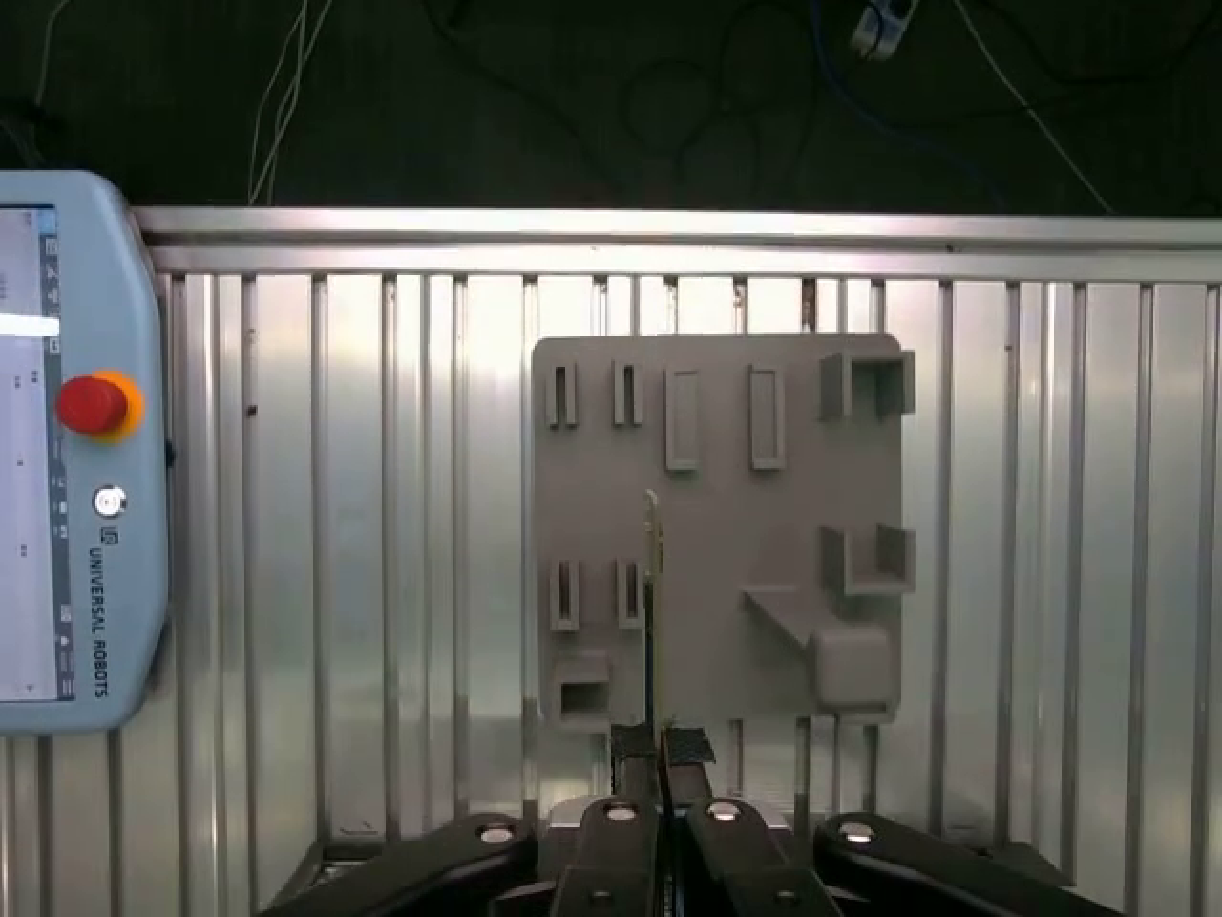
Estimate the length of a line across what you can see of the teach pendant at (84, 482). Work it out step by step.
True size: about 29.2 cm
Edge pixels: (84, 172), (84, 730)
Size in the image = 730 - 172 = 558 px
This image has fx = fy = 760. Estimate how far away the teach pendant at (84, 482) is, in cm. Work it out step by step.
Depth = focal length * true size / size in the image = 760 * 29.2 / 558 = 39.8 cm
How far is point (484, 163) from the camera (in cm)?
123.8
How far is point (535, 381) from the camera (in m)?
0.417
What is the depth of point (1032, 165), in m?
1.263
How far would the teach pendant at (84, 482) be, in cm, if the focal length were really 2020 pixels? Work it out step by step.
Depth = focal length * true size / size in the image = 2020 * 29.2 / 558 = 105.7 cm
